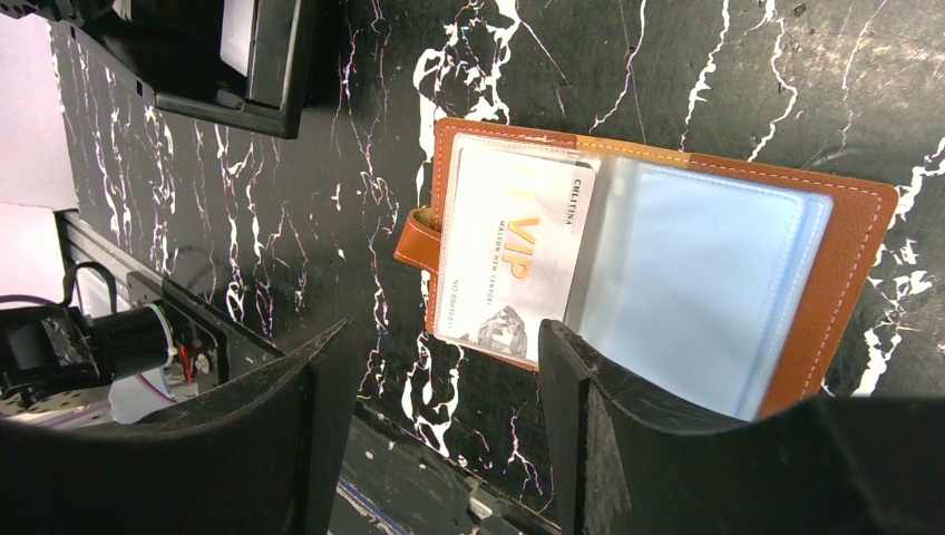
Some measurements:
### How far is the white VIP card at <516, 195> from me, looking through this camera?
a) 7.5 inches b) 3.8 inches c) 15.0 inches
a

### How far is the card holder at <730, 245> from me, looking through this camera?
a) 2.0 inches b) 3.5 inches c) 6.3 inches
c

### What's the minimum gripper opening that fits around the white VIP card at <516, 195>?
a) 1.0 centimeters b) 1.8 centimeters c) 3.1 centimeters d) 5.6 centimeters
d

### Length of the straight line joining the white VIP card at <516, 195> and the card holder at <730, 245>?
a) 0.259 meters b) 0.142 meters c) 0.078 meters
c

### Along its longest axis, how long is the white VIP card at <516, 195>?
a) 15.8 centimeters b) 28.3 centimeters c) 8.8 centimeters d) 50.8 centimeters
c

